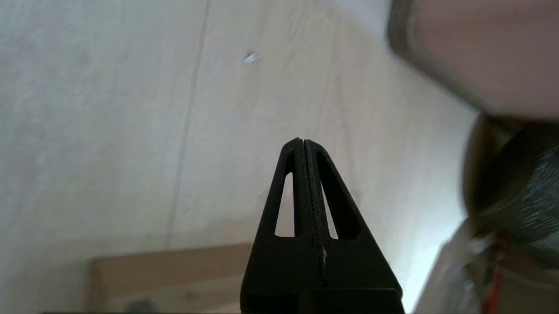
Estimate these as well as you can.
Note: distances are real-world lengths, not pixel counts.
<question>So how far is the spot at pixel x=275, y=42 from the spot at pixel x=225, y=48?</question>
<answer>Approx. 0.057 m</answer>
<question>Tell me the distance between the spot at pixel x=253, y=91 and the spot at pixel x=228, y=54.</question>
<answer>Approx. 0.045 m</answer>
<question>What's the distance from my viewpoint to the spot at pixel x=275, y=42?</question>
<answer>Approx. 0.326 m</answer>
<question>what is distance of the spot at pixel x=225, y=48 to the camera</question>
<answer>Approx. 0.303 m</answer>
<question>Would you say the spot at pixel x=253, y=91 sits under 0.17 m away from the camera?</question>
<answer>No</answer>
